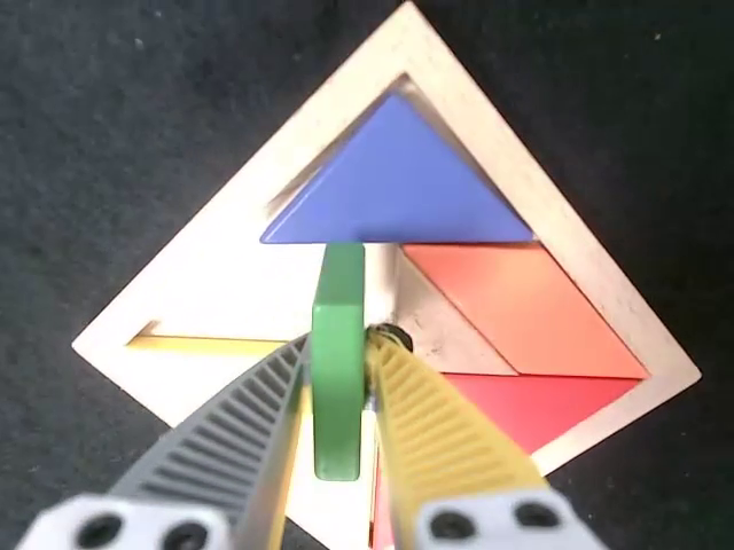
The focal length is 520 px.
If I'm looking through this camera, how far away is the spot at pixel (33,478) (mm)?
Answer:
About 170 mm.
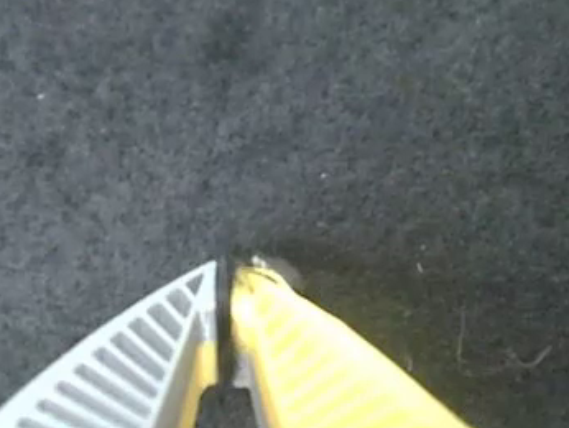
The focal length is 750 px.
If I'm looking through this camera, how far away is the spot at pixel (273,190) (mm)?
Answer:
About 122 mm.
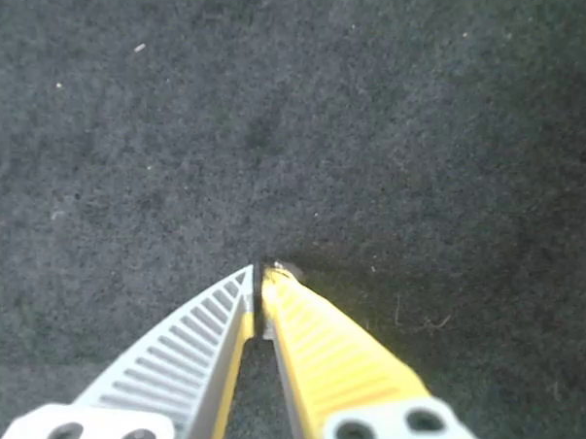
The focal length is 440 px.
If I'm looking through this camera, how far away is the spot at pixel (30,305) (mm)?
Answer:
About 130 mm.
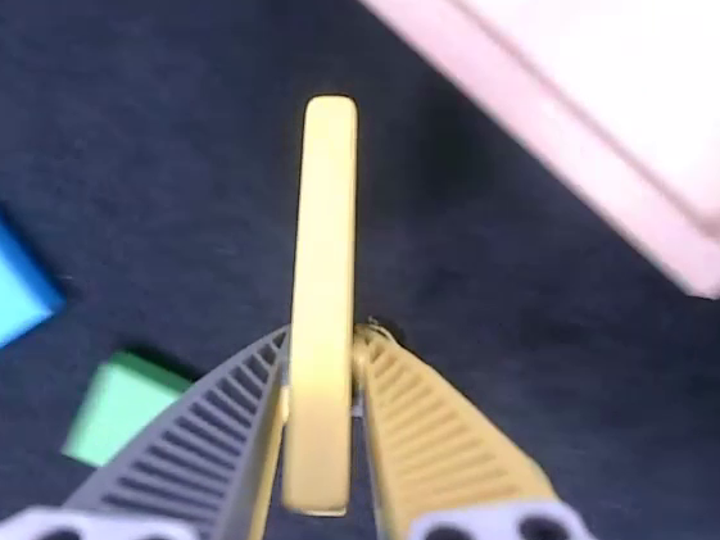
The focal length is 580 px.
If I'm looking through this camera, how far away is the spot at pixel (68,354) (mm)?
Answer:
About 173 mm.
